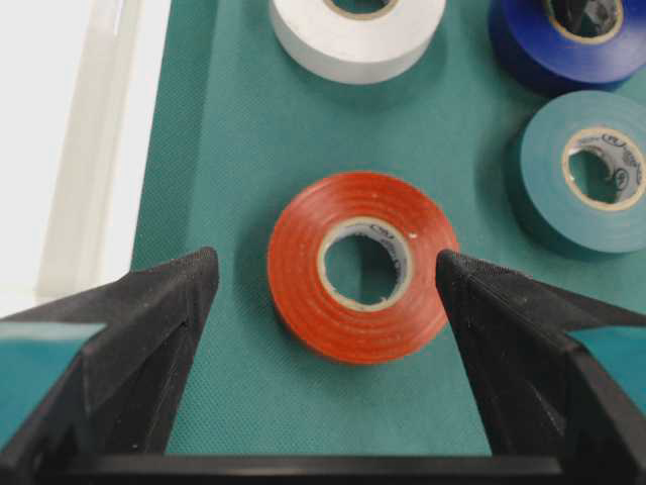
camera range to point (174, 149)	0.260 metres
sensor-to-point (390, 83) distance	0.279 metres
point (596, 124) behind point (366, 358) (depth)	0.035 metres
point (577, 178) / point (366, 358) distance	0.126 metres
